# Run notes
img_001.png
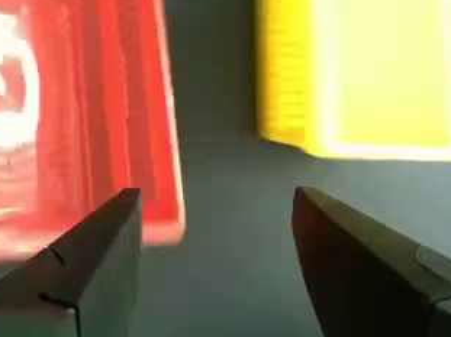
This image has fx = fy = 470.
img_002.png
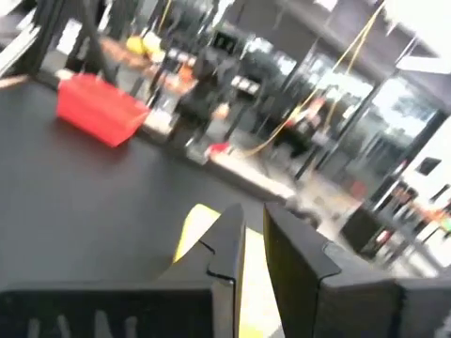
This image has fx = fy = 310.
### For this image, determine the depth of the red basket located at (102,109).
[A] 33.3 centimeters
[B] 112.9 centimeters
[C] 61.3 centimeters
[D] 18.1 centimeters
C

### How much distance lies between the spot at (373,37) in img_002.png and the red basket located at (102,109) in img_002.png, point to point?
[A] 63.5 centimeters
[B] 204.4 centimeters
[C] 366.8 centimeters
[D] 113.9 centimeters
C

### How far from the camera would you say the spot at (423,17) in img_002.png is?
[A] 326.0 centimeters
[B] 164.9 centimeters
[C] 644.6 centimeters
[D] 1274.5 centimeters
A

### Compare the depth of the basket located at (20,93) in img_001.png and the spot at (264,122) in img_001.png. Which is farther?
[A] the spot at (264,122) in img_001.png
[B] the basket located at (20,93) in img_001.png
A

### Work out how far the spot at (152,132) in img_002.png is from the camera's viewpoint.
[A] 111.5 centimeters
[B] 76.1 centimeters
B

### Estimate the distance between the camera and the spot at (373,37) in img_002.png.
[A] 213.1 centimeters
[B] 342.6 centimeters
B

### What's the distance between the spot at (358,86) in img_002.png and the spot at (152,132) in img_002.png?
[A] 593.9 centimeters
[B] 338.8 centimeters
B

